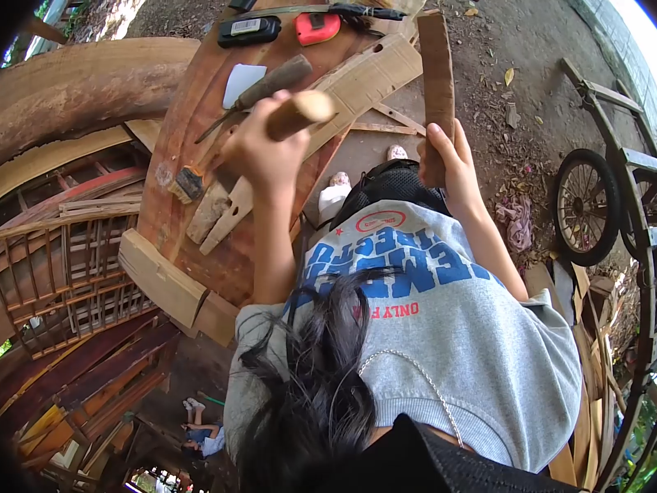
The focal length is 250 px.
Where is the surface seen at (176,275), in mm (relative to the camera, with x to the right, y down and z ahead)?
(-313, 58, 444)

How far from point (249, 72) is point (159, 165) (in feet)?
0.808

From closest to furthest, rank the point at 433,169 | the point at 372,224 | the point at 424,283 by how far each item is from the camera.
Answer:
the point at 424,283, the point at 433,169, the point at 372,224

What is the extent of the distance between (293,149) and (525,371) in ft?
0.932

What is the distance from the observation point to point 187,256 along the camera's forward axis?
461mm

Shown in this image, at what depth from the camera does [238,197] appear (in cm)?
37.9

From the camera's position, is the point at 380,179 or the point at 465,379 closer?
the point at 465,379

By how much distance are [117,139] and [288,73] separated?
1286mm

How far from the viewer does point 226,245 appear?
1.447 ft

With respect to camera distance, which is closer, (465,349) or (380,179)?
(465,349)

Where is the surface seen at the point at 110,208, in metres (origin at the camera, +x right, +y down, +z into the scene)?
(-0.995, -0.175, 0.813)

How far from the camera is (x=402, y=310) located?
217 millimetres

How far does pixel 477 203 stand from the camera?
0.254 metres

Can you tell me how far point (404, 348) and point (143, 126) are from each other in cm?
141.9

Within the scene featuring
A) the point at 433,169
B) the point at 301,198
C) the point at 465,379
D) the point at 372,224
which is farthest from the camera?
the point at 301,198

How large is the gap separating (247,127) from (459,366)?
0.849 ft

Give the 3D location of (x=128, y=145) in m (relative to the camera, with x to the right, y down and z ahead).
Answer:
(-1.267, -0.637, 1.105)

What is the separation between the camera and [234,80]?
32.2 centimetres

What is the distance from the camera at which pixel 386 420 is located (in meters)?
0.145

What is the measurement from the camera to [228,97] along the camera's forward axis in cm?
33.3

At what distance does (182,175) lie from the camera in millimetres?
379

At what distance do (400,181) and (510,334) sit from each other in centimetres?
27.0

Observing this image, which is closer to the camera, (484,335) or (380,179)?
(484,335)
